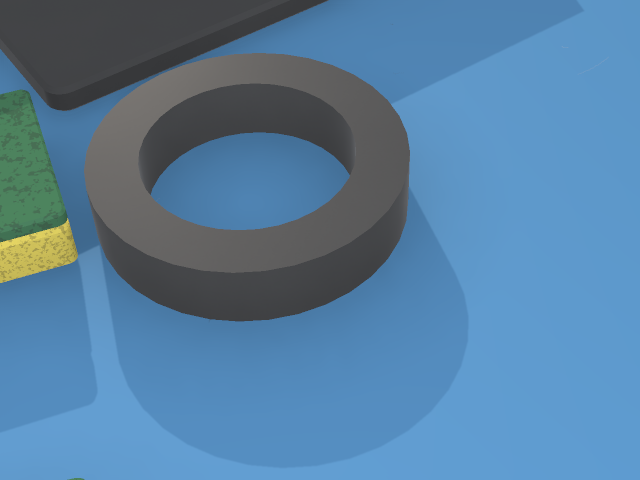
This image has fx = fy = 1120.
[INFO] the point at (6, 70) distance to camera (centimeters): 46.7
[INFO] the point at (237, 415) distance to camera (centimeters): 34.4
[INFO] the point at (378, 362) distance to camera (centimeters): 35.7
